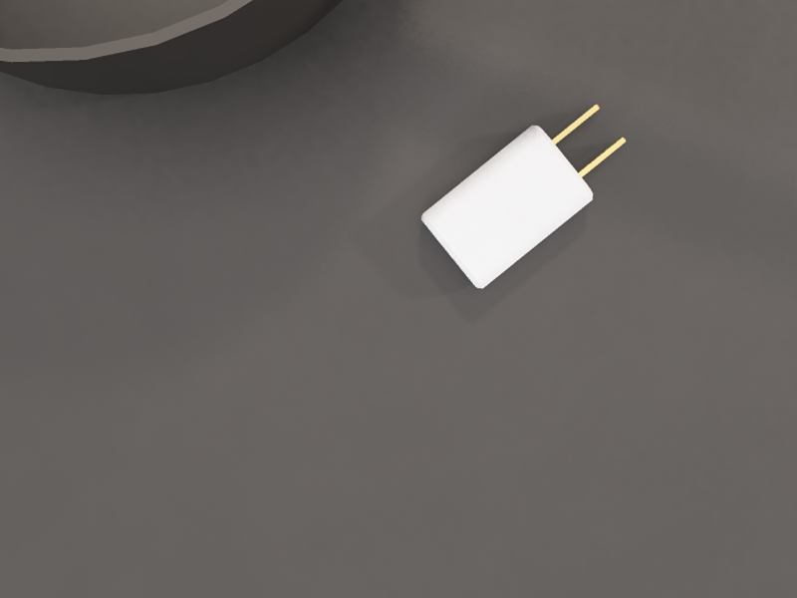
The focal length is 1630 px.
- the charger at pixel x=511, y=203 observed depth: 485 millimetres
- point x=124, y=61 vs point x=223, y=376 closest: point x=124, y=61
- point x=6, y=588 depth value: 507 millimetres
